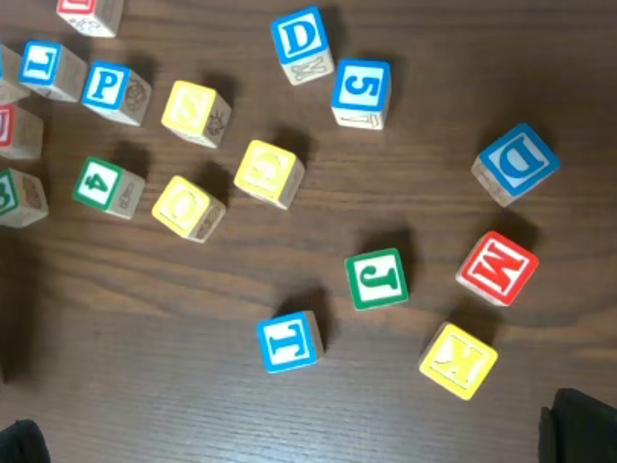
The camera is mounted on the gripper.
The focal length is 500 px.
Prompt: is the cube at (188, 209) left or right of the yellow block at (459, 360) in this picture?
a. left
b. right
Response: a

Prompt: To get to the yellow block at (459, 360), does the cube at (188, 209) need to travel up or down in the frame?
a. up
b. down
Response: b

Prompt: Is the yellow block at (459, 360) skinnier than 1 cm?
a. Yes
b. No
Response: b

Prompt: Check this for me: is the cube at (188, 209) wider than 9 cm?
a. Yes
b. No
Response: b

